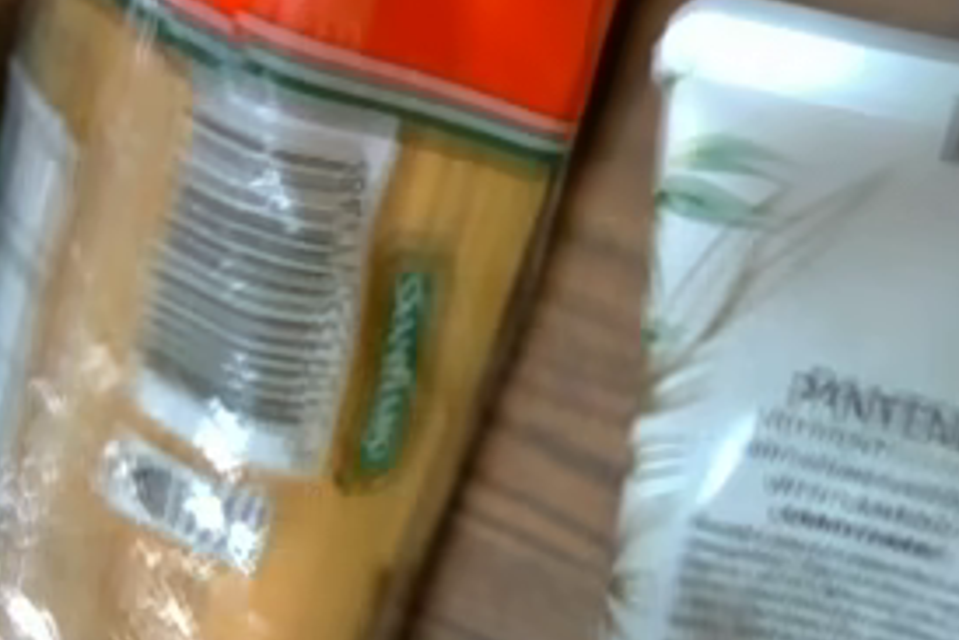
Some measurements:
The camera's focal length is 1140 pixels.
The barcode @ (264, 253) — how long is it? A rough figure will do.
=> approx. 39 millimeters
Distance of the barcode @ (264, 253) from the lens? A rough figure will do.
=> approx. 131 millimeters
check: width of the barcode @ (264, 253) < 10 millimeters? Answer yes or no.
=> no
